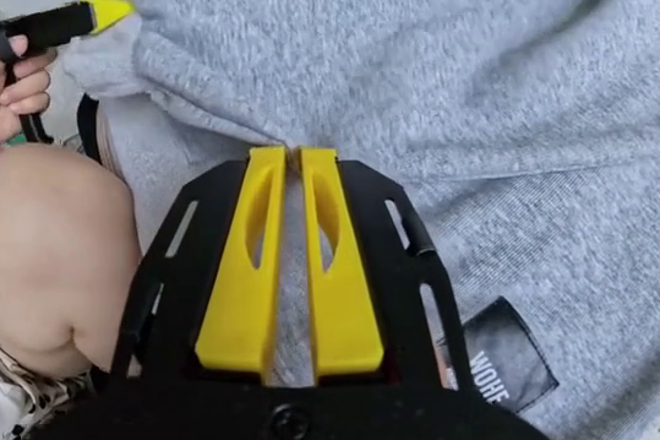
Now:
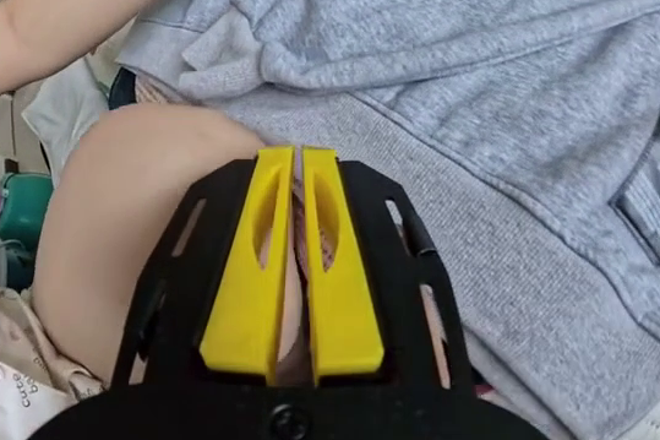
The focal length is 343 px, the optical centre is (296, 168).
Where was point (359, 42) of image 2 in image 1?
hidden
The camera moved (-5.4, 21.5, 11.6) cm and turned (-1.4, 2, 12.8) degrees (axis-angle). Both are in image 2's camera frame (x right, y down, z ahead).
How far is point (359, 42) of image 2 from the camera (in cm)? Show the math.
Match in image 1: hidden, so can't triangulate
Depth by eye ≈ 38.1 cm
